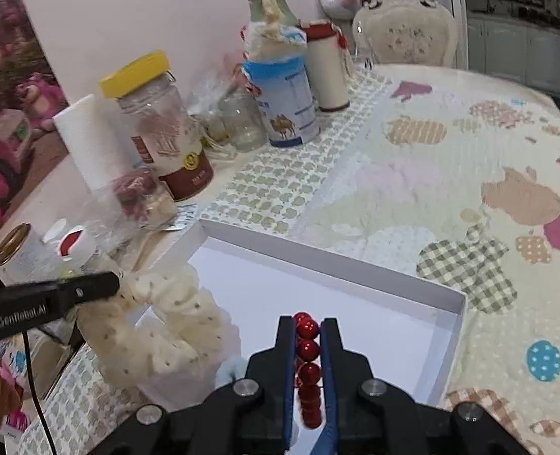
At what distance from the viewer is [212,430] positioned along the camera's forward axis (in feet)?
0.20

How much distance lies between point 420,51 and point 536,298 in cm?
132.6

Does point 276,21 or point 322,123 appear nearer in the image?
point 276,21

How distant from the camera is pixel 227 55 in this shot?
2.414 feet

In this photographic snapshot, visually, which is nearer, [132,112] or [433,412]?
[433,412]

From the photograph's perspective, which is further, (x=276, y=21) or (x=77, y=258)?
(x=276, y=21)

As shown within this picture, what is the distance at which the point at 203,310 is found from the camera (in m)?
0.26

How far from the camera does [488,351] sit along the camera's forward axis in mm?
214

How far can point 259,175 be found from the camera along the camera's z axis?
0.52 metres

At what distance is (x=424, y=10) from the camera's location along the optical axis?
1029 mm

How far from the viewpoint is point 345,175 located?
1.481 ft

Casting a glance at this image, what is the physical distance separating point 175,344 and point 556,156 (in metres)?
0.61

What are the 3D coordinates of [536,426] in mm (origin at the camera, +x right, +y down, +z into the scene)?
(207, 160, 148)

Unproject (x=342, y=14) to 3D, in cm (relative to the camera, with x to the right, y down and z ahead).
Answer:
(25.9, -97.0, 114.8)

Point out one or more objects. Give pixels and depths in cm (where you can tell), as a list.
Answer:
- white tray (331,262): 31.4 cm
- red bead bracelet (307,348)
- cream patchwork cloth (535,198): 31.6 cm
- round table (494,142): 42.4 cm

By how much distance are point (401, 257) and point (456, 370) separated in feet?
0.46

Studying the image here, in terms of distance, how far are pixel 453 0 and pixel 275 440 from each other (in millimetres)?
1748

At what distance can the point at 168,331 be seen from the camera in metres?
0.24
